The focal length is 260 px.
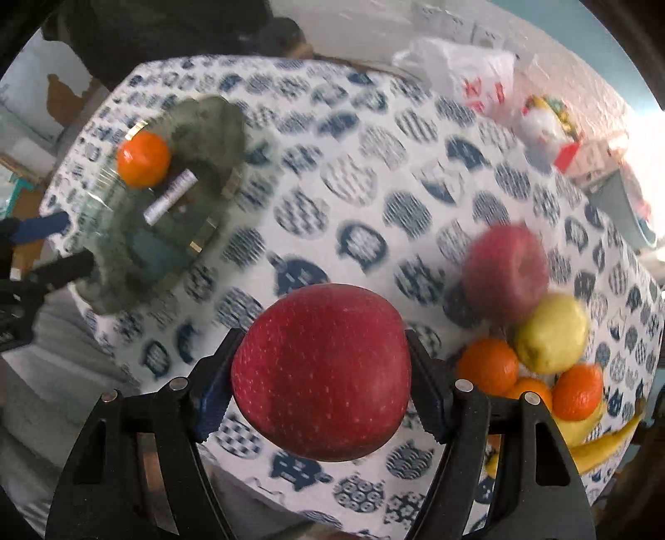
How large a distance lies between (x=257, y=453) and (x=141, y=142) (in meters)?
0.331

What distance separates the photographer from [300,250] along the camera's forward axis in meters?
0.181

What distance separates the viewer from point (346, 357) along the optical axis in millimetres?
74

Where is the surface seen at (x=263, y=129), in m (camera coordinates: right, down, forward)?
(-0.061, -0.147, 0.237)

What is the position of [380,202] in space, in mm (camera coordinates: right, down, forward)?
(46, -52, 190)

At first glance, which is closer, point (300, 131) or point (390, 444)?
point (390, 444)

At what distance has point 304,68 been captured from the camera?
233 millimetres

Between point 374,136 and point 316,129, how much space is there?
0.054m

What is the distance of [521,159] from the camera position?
0.580ft

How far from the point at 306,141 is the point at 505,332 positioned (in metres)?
0.234

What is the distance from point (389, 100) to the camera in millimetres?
202

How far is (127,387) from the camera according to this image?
17.3cm

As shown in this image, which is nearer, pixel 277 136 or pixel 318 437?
pixel 318 437

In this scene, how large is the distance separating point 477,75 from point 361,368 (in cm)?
65.6

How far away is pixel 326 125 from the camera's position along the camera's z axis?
0.683 feet

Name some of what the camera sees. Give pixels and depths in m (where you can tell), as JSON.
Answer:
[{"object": "lemon", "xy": [552, 332]}, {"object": "tablecloth", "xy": [332, 175], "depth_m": 0.189}, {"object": "banana", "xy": [598, 445]}, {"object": "red apple", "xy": [322, 372], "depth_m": 0.072}]

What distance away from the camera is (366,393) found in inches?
2.80

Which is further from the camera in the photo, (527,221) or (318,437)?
(527,221)
